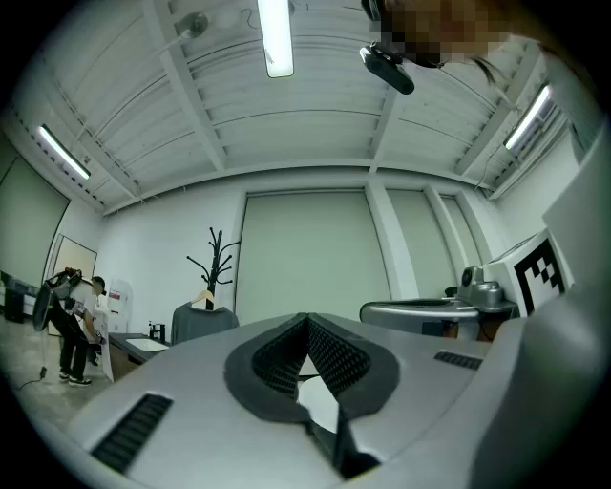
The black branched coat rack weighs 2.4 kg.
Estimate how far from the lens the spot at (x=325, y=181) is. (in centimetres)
175
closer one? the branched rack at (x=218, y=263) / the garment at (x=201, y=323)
garment
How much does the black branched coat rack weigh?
The black branched coat rack weighs 2.4 kg.
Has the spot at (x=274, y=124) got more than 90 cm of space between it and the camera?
Yes
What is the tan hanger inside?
The dark grey garment
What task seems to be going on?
Possibly handling or hanging clothes
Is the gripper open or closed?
Partly open
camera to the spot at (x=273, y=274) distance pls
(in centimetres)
143
